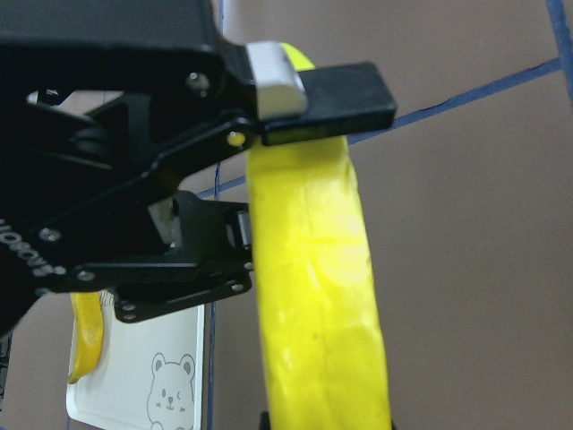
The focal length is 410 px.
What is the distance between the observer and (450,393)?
0.999ft

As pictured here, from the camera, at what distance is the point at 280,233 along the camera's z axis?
12.6 centimetres

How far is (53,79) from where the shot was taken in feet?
0.303

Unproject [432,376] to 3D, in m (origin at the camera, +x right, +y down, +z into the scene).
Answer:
(0.111, 0.124, 0.315)

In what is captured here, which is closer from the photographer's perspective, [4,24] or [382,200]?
[4,24]

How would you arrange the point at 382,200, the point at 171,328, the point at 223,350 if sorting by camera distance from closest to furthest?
the point at 382,200 → the point at 223,350 → the point at 171,328

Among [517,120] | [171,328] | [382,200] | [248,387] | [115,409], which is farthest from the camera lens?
[115,409]

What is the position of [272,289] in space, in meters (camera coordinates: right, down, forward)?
(-0.004, 0.023, 0.123)

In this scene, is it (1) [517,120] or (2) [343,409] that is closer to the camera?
(2) [343,409]

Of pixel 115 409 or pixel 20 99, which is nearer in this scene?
pixel 20 99

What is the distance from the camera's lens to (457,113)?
1.118 feet

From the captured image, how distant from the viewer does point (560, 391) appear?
26.0cm

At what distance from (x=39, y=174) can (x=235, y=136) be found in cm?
5.5

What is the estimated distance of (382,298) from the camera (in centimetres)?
35.6

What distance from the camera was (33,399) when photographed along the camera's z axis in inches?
33.16

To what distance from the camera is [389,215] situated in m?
0.367

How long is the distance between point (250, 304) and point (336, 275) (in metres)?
0.360

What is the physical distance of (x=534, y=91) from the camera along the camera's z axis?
30.3 centimetres

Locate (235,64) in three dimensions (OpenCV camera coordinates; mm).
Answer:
(-14, -39, 108)

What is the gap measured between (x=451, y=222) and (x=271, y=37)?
13.48 inches

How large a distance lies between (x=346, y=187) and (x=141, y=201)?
2.52 inches

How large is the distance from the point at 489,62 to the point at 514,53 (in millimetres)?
18

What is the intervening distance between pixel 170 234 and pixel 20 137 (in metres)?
0.070
